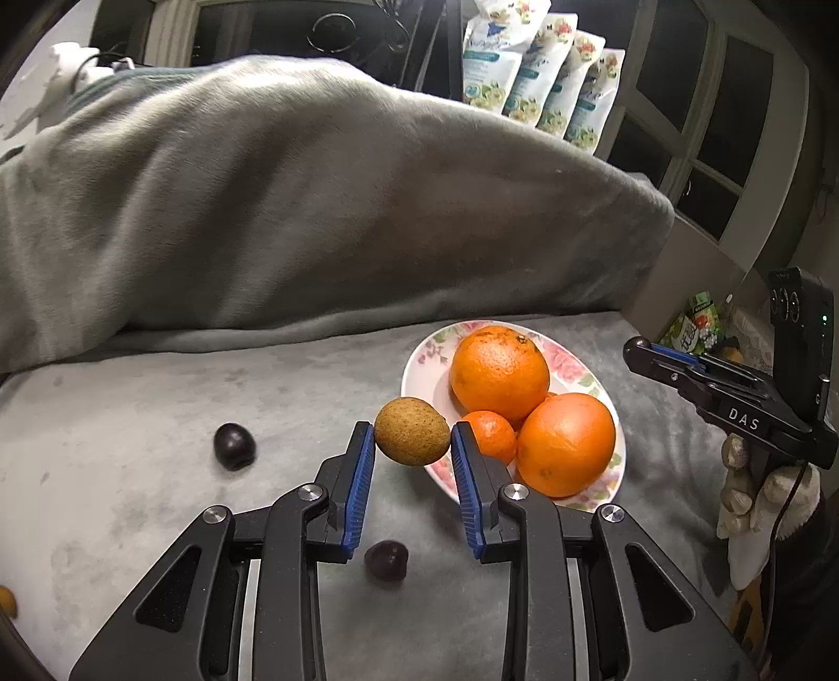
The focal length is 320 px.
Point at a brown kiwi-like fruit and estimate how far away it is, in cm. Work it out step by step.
Pixel: (412, 434)
Edge pixels: (383, 407), (438, 459)
Size in the image = sqrt((438 - 383)^2 + (459 - 407)^2) = 76 px
Physical size: about 2.9 cm
Depth = focal length * physical size / size in the image = 320 * 2.9 / 76 = 12.2 cm
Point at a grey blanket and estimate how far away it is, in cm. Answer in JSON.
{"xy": [251, 199], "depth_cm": 17.5}
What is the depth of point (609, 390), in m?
0.290
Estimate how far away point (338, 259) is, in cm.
22.3
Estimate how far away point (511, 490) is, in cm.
7.9
